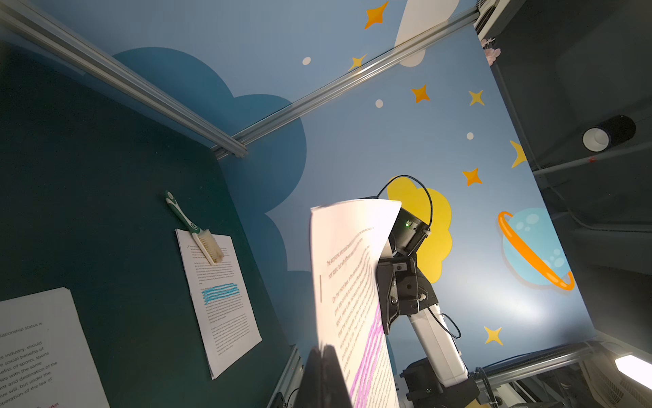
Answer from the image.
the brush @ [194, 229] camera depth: 0.52m
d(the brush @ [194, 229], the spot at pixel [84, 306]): 0.25m
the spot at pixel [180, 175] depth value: 0.57m
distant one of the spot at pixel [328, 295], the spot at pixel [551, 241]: the spot at pixel [551, 241]
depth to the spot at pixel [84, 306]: 0.29m
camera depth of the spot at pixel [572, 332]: 0.72m
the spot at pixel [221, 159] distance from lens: 0.81m
